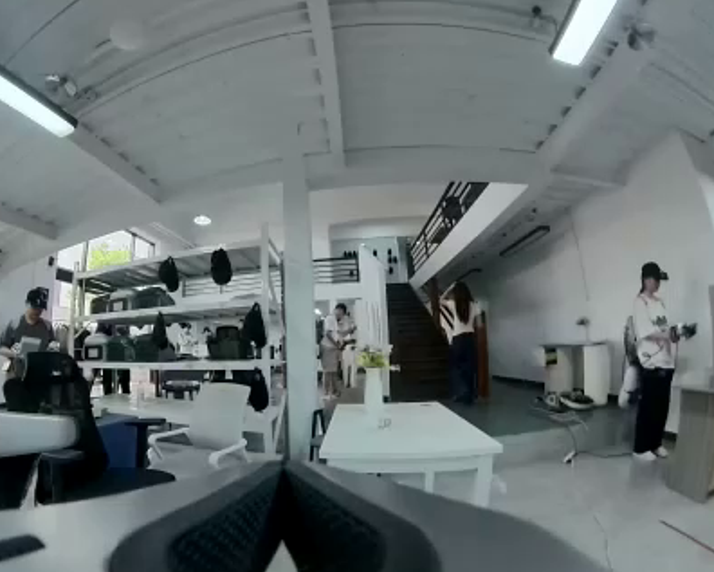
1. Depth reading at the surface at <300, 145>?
2.4 metres.
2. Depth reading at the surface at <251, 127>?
2.0 metres.
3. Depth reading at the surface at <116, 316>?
1.6 metres.
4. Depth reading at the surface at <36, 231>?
2.1 metres.
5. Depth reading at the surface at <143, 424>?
1.0 metres.
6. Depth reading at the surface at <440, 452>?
0.8 metres.
